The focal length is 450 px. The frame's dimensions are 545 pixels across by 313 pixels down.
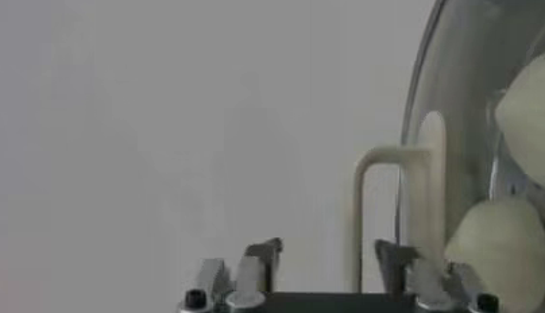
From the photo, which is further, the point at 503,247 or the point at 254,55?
the point at 254,55

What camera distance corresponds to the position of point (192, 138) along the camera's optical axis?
513mm

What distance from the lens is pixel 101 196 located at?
510mm

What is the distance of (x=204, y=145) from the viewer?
0.52 meters

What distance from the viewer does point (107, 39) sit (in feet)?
1.69

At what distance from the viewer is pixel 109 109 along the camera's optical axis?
509mm

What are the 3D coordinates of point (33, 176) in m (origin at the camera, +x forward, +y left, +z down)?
(0.508, 0.260, 0.021)

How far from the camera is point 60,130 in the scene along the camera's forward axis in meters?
0.51

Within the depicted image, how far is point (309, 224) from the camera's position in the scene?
519 millimetres

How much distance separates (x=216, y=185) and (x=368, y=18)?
0.27 meters

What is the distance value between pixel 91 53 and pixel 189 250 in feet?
0.81

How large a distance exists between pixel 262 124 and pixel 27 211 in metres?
0.27

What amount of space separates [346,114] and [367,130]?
0.104ft

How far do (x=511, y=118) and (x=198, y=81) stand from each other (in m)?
0.37

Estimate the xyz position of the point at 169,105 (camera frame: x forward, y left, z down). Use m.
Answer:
(0.511, 0.115, -0.057)

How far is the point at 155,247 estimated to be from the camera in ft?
1.71

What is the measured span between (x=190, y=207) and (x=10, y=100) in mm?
230

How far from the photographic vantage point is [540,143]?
0.666 ft

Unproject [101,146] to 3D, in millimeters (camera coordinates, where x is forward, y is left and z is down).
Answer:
(509, 187, -12)

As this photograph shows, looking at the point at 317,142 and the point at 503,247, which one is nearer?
the point at 503,247
